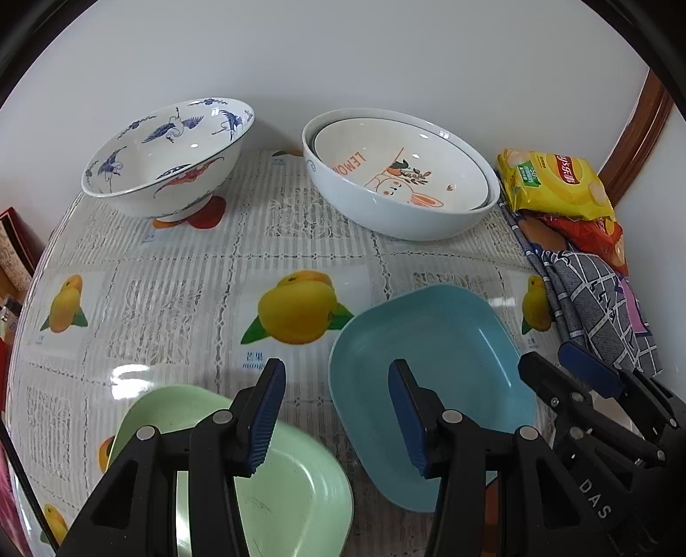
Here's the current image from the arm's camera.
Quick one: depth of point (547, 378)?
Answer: It's roughly 4.0 in from the lens.
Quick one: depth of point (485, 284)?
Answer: It's roughly 9.1 in from the lens.
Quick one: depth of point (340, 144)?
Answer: It's roughly 10.7 in from the lens.
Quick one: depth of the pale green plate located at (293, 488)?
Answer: It's roughly 4.7 in from the lens.
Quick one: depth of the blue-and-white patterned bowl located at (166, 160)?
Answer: It's roughly 9.7 in from the lens.
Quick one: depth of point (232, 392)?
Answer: It's roughly 6.1 in from the lens.
